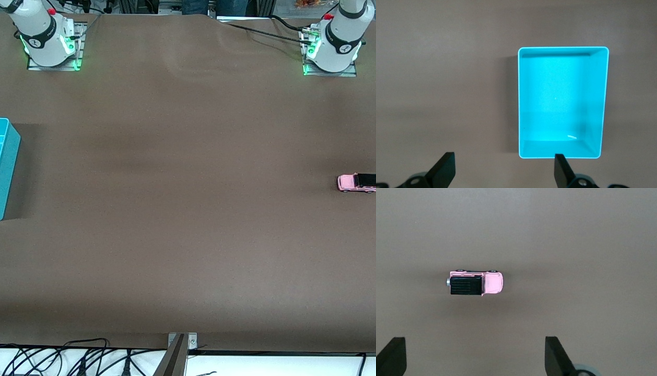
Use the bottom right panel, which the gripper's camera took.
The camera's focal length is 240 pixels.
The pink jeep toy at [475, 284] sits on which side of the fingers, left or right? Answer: left
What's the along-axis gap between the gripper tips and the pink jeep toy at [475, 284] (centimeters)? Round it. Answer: 37
